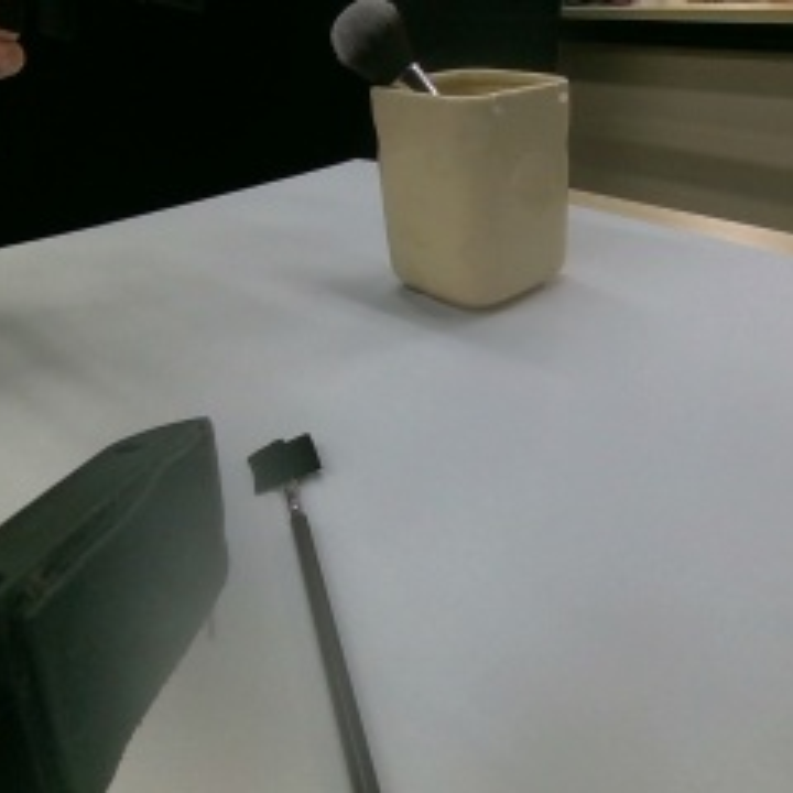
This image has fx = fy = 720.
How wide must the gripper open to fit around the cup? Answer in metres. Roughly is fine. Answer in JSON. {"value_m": 0.10}
